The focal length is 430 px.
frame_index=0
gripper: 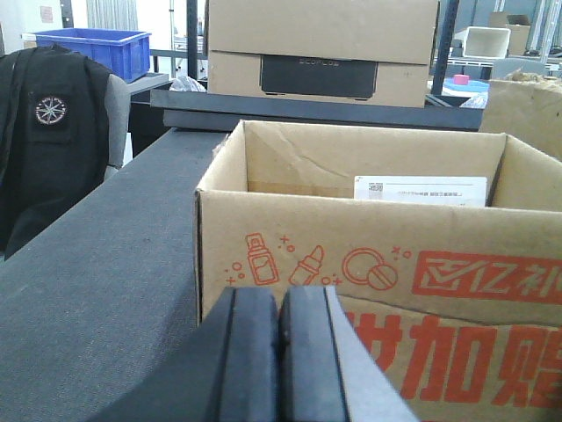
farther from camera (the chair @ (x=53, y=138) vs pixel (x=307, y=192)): The chair @ (x=53, y=138).
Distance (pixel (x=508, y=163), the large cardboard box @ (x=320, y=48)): 63.3 cm.
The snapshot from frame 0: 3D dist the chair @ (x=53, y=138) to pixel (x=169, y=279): 71.9 cm.
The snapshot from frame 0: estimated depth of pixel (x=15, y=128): 97.2 cm.
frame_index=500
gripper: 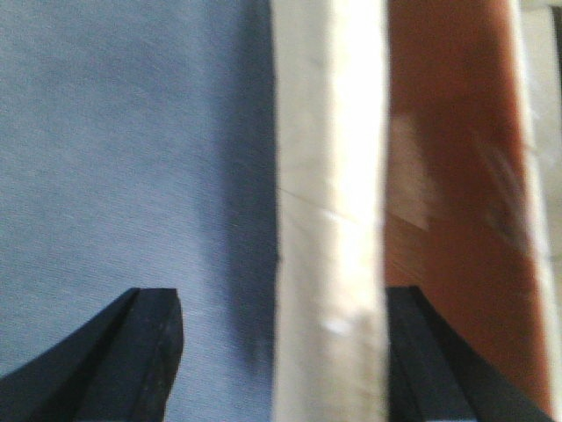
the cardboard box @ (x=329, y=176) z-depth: 10.2 cm.
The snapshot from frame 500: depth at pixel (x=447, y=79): 17.8 cm.
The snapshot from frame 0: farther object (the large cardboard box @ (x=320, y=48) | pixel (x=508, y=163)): The large cardboard box @ (x=320, y=48).
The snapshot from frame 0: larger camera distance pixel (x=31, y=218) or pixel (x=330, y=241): Pixel (x=31, y=218).
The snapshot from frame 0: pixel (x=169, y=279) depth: 41.4 cm.
